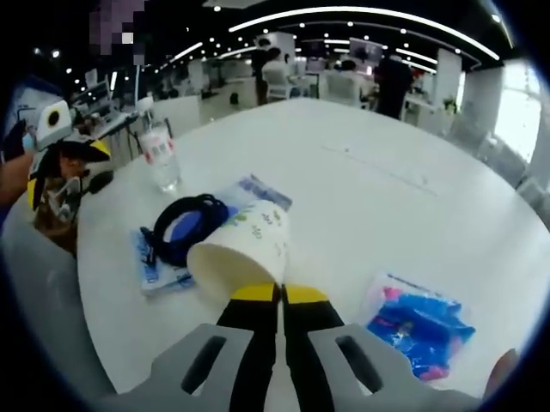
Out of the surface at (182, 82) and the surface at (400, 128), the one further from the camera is the surface at (182, 82).
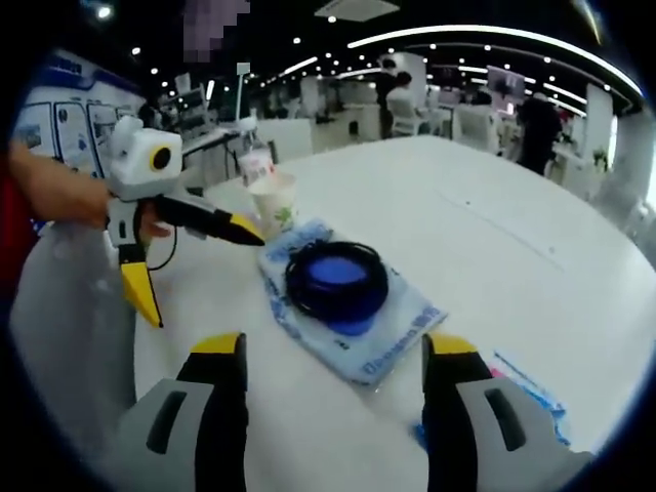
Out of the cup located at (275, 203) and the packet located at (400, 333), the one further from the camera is the cup.
